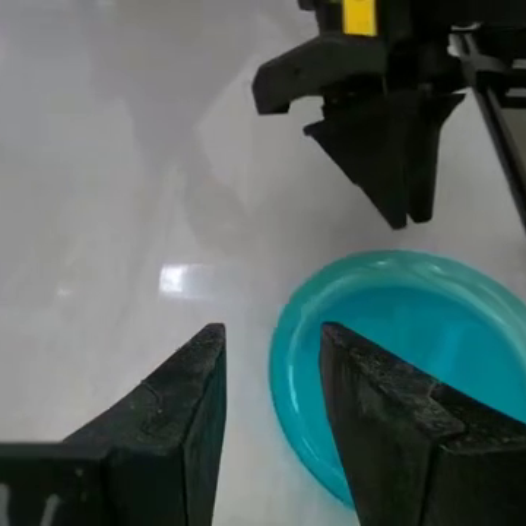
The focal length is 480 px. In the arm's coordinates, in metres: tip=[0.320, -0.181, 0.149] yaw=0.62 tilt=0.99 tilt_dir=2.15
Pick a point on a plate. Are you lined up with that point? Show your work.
Plate: pixel (431, 351)
Going straight down, the gripper lands at: (237, 491)
Error right in the image ≈ 0.113 m
Error up in the image ≈ 0.073 m
Image right, in the arm's axes = (cos(yaw), sin(yaw)) = (cos(0.62), sin(0.62)) = (0.814, 0.581)
Image up, in the arm's axes = (-sin(yaw), cos(yaw)) = (-0.581, 0.814)
Move = error right * image right + error up * image up = 0.113 * (0.814, 0.581) + 0.073 * (-0.581, 0.814) = (0.050, 0.125) m
Target = tip + move = (0.320, -0.181) + (0.050, 0.125) = (0.370, -0.056) m
Distance to move = sqrt(0.050^2 + 0.125^2) = 0.135 m
Lined up (within 0.02 m)? 0.135 >= 0.02, so no
